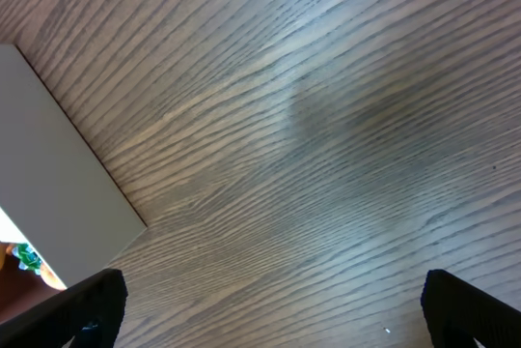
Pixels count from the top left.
how far sideways is the container seen at 50,174 from the tool tip
Give it in meters. Answer in a sentence. -> The left/right displacement of the container seen at 50,174 relative to the tool tip is 0.165m to the left.
Along the gripper's forward direction, how far do the fingertips have left to the container seen at 50,174 (meters)? Answer in a sentence. -> Moving straight along its axis, the tool tip reaches the level of the container seen at 50,174 after 0.139m.
